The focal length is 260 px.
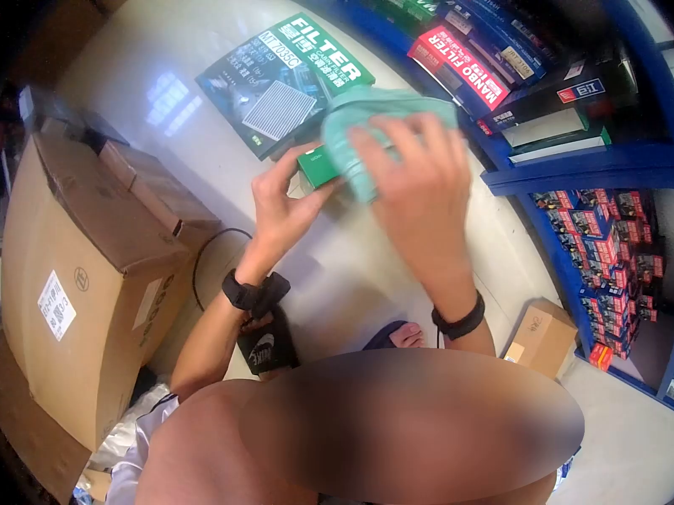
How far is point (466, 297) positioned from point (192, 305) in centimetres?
48.8

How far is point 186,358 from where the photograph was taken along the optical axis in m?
0.295

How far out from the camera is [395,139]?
19.3 centimetres

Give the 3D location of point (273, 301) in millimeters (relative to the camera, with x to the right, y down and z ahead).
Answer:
(-93, 70, 365)

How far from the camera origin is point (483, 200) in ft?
1.827

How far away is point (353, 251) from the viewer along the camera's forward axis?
1.779ft

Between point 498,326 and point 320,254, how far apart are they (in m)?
0.520

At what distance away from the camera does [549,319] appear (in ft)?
1.650

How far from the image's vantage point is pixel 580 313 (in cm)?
53.2

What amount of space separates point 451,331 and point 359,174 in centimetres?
19.7

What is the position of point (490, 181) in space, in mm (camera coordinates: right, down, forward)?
(369, -178, 531)

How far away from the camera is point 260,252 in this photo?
0.301 meters

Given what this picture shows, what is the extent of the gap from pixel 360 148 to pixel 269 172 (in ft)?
0.344

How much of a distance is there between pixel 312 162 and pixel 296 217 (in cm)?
6.7

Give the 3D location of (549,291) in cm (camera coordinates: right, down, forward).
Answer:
(66.6, 11.7, 60.7)

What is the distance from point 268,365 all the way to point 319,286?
19.4 cm

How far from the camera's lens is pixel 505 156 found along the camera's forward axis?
44.9 centimetres

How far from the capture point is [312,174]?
0.256m
